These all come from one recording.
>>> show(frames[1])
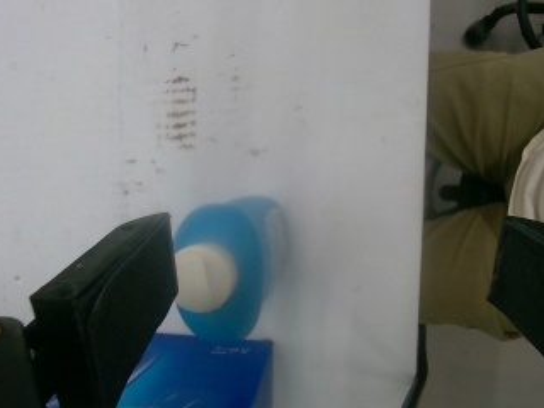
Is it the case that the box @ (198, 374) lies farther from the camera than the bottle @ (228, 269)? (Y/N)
Y.

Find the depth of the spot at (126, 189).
~15.0 inches.

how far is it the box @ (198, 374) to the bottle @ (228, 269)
~6.7 inches.

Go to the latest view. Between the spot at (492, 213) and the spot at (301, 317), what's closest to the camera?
The spot at (301, 317).

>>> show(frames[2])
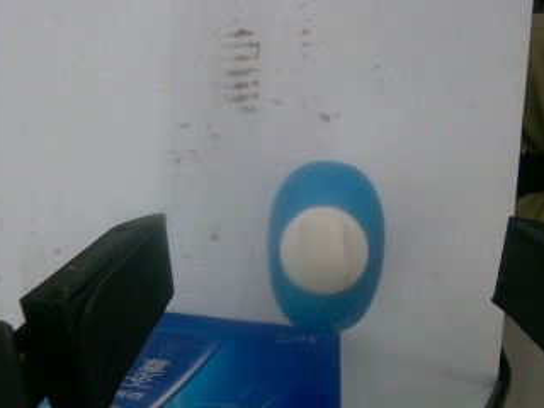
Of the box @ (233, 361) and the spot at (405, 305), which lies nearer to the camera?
The box @ (233, 361).

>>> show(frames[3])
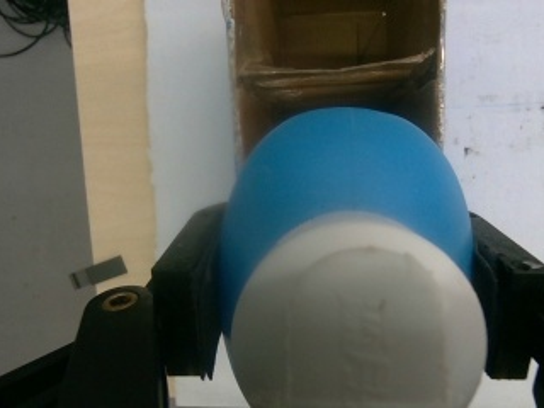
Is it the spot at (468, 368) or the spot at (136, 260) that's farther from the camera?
The spot at (136, 260).

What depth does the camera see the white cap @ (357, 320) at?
~2.3 inches.

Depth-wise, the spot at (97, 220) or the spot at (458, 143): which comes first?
The spot at (458, 143).

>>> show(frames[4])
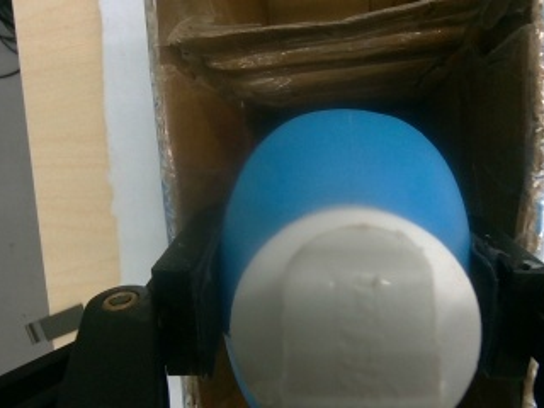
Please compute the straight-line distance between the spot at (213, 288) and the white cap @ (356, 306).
~1.5 inches.

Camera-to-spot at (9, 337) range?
~44.5 inches.

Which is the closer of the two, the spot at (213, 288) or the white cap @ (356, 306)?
The white cap @ (356, 306).

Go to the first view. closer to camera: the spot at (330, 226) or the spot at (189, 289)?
The spot at (189, 289).

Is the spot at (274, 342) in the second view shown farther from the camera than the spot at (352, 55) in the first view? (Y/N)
N.

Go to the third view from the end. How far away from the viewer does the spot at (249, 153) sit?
~12.9 inches.

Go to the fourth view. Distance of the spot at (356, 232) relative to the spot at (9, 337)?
~54.3 inches.

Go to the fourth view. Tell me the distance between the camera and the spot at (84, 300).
~13.0 inches.

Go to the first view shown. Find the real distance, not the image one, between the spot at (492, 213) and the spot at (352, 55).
~12.3 inches.

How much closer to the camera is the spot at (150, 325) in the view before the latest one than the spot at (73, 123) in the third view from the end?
11.3 inches.

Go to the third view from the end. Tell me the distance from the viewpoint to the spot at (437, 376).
~12.4 inches.

